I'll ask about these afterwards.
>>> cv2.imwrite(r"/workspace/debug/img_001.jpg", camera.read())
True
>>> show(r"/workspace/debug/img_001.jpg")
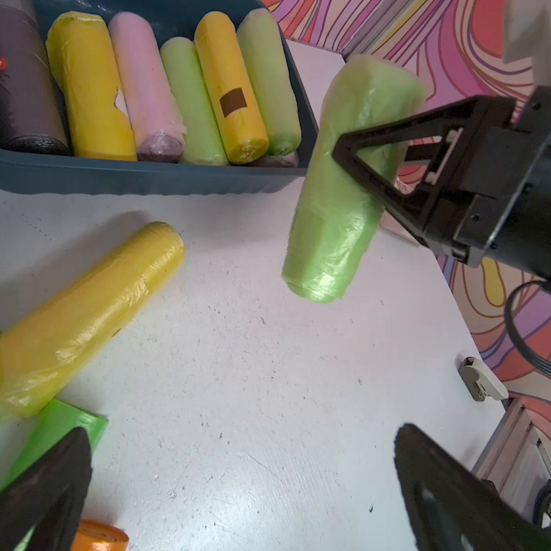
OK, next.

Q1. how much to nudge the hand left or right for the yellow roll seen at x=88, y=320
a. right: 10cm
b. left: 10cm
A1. b

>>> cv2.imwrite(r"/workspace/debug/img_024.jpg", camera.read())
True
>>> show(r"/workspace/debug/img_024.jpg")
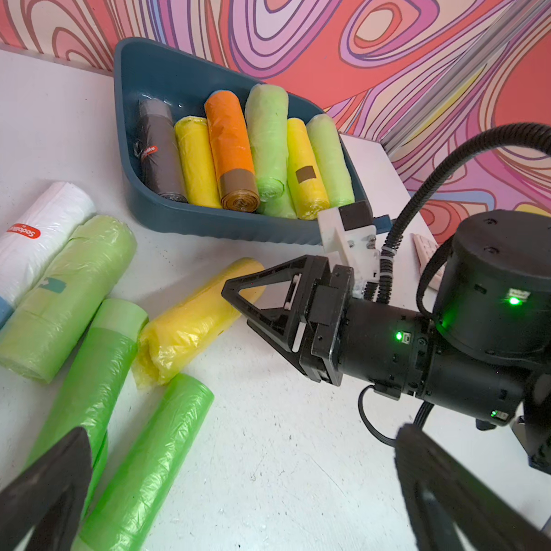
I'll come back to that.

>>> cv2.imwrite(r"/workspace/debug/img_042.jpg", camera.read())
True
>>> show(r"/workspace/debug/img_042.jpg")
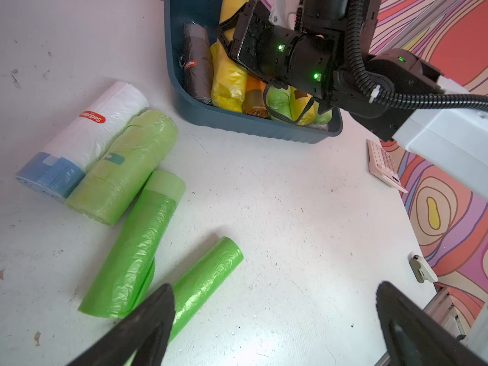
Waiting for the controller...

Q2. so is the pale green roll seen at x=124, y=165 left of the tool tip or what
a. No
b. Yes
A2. b

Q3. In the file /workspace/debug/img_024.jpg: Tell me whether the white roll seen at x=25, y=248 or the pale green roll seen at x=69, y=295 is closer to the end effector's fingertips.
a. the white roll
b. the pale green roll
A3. b

